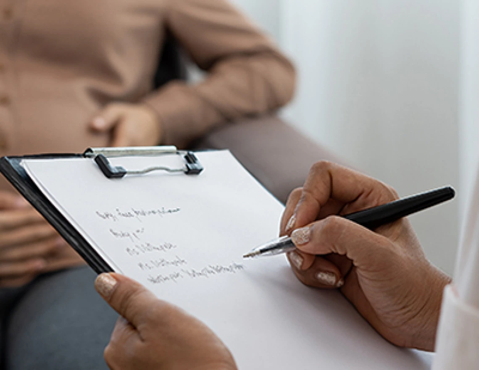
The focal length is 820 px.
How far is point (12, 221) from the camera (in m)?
0.795
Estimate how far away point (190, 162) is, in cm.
62.1
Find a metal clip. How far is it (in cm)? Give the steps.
Location: (142, 151)
Opposite edges: (83, 154), (200, 164)
Apparent size = √((200 − 83)² + (164 − 154)²) = 117 px
Actual size ≈ 8.7 cm
Distance from the camera = focal length × actual size ÷ apparent size = 820 × 8.7 ÷ 117 = 61.0 cm
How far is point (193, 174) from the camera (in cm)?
61.5
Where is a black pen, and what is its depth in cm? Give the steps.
Location: (368, 218)
Opposite edges: (243, 256), (454, 192)
Apparent size = √((454 − 243)² + (256 − 192)²) = 220 px
Actual size ≈ 14.8 cm
Distance from the camera = focal length × actual size ÷ apparent size = 820 × 14.8 ÷ 220 = 55.2 cm
